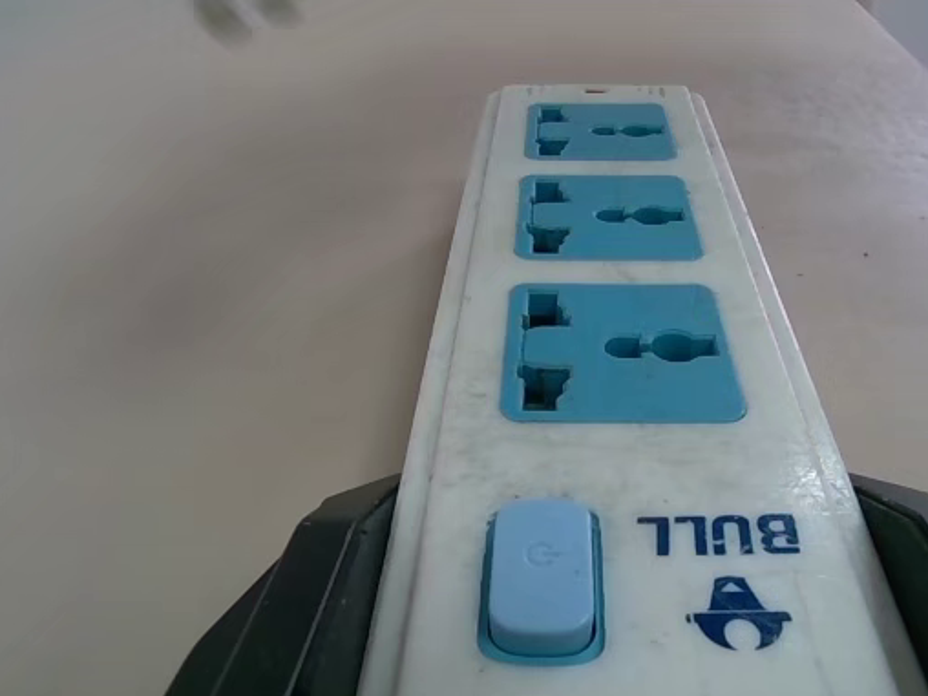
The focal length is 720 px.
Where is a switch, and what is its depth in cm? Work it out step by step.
Location: (547, 558)
Edges: (490, 578), (598, 578)
Size in pixels = 598 − 490 = 108 px
Physical size ≈ 1.1 cm
Distance = focal length × physical size / size in pixels = 720 × 1.1 / 108 = 7.3 cm
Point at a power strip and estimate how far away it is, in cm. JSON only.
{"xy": [640, 643], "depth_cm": 7.1}
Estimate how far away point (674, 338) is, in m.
0.11
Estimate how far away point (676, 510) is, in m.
0.08
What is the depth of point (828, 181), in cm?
20.7
